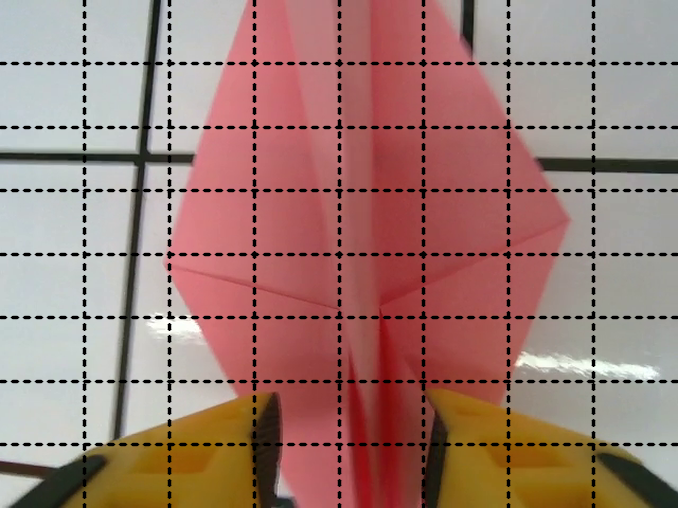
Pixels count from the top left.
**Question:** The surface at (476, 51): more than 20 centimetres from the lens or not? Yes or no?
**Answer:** no

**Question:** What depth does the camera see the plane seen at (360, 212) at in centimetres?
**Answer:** 11.6 centimetres

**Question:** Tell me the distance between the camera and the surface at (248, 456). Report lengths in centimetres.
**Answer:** 6.9 centimetres

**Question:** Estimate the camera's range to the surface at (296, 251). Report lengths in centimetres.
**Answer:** 11.8 centimetres

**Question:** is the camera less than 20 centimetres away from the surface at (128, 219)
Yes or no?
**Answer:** yes

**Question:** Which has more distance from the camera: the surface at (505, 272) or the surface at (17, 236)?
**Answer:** the surface at (17, 236)

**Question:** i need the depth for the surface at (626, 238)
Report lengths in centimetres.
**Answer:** 11.1 centimetres

